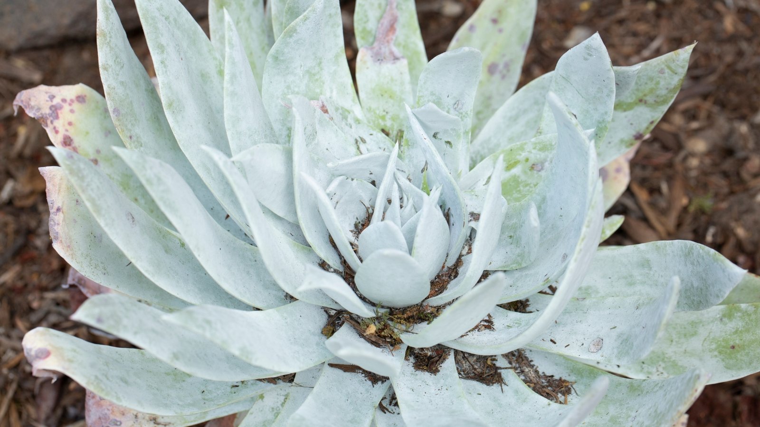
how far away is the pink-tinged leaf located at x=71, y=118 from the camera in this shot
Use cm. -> 51.1
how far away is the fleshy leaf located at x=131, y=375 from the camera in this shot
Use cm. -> 43.6
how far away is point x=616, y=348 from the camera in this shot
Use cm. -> 43.8
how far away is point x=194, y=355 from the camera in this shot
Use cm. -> 41.7
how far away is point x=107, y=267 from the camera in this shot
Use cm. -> 46.3
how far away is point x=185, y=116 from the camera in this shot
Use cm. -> 46.6
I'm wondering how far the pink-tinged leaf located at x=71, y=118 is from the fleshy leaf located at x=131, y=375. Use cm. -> 15.9
